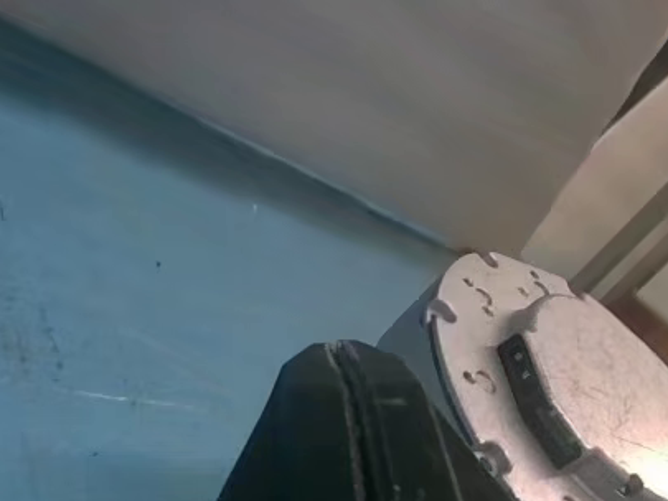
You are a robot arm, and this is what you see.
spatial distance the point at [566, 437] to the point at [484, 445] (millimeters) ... 17
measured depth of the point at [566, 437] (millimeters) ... 116
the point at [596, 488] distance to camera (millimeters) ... 116
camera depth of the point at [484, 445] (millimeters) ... 109
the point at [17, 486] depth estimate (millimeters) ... 158
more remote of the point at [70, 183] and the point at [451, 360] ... point at [70, 183]
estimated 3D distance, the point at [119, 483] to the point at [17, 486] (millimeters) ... 31
